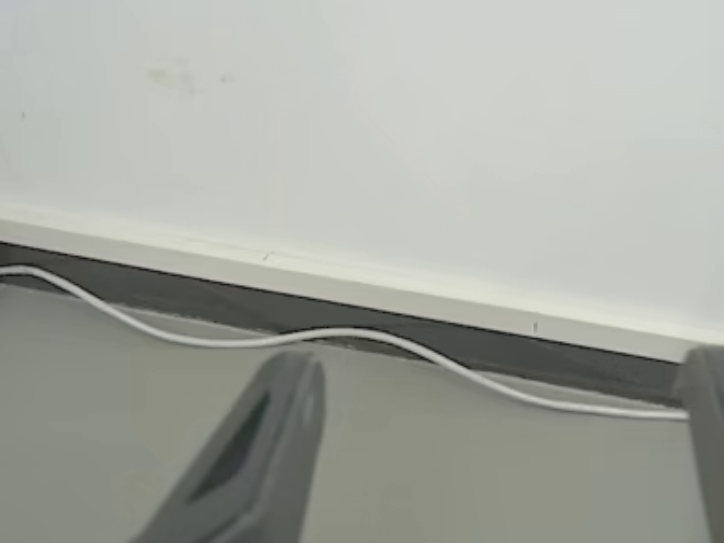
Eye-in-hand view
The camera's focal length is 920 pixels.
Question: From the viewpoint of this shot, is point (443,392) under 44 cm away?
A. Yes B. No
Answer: B

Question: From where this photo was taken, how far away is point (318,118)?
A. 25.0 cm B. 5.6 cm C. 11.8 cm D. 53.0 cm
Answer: D

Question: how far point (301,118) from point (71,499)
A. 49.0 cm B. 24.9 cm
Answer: B

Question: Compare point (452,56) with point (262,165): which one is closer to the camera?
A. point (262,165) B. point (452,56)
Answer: B

